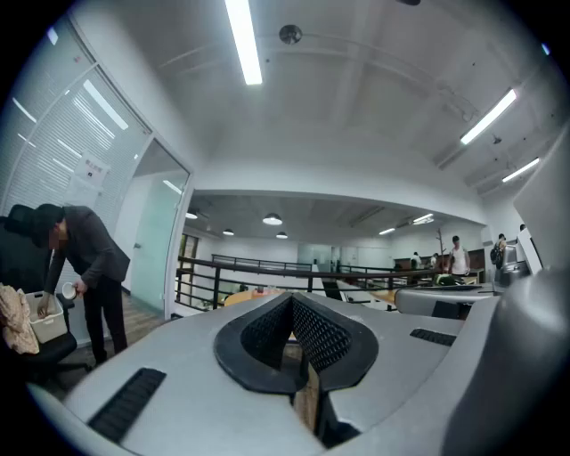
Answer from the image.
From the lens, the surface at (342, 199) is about 78.8 inches away.
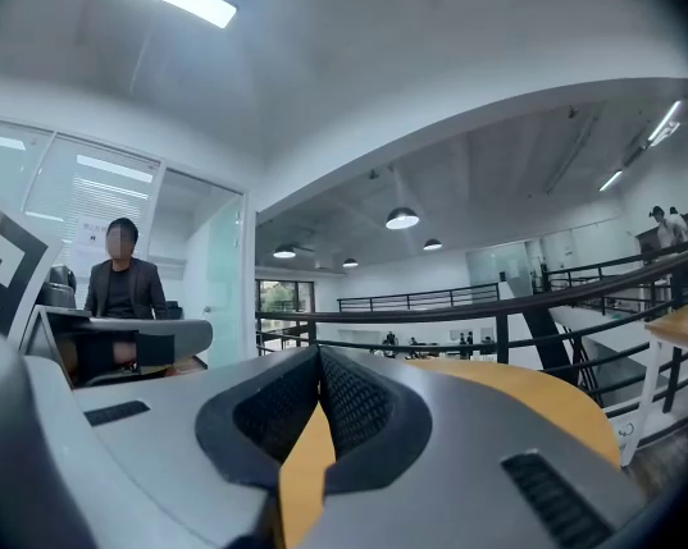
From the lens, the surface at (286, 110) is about 77.9 inches away.
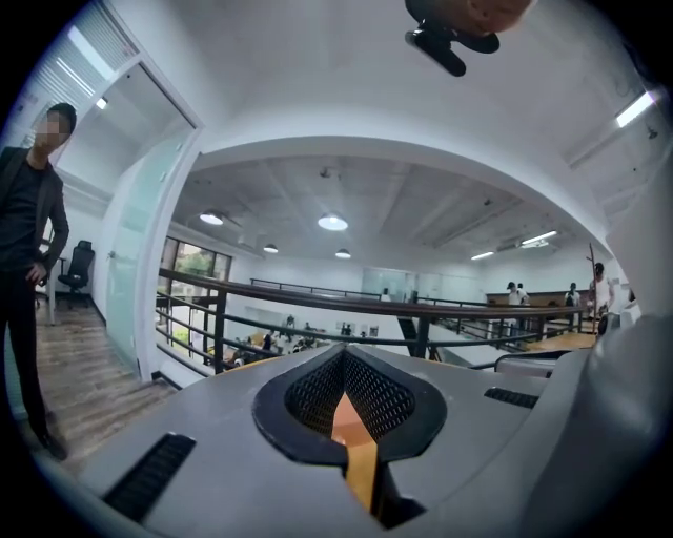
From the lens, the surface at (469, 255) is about 232.7 inches away.
